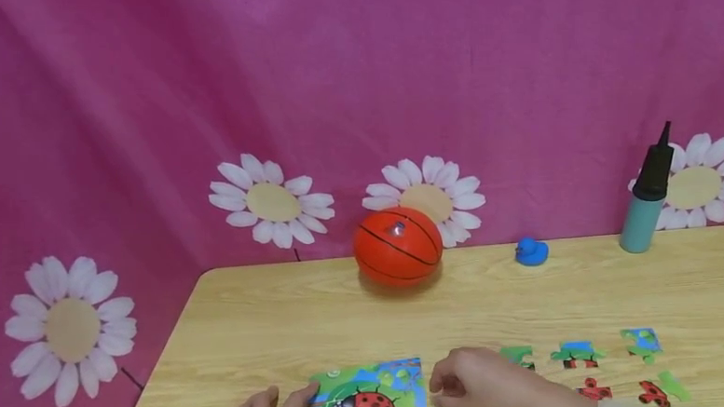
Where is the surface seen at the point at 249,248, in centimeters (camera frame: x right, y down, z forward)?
(-17.9, 8.2, 79.0)

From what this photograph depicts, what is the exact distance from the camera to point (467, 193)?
0.678 meters

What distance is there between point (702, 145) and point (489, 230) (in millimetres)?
329

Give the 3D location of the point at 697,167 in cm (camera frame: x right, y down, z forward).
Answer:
(47.7, -6.2, 61.0)

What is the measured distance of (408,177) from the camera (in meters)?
0.691

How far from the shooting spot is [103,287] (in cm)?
61.2

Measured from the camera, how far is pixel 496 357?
0.442 meters

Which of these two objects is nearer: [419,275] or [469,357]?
[469,357]

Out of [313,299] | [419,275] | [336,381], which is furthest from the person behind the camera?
[313,299]

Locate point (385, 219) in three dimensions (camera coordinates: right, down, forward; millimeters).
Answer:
(32, 24, 646)

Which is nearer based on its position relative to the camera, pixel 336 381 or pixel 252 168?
pixel 336 381

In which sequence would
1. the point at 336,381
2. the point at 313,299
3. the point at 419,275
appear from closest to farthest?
the point at 336,381
the point at 419,275
the point at 313,299

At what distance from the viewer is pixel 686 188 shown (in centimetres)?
63.0

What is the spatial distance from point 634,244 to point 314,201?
48.6 centimetres

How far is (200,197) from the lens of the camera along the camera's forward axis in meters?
0.734

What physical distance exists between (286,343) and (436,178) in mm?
337

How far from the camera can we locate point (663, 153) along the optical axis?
0.552 m

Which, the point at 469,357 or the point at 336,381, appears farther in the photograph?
the point at 336,381

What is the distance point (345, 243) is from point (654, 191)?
47.2 centimetres

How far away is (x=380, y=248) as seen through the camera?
0.657 metres

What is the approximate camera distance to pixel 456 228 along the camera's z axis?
72.5cm

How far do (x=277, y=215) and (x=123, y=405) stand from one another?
340 mm

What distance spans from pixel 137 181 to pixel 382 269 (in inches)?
13.64
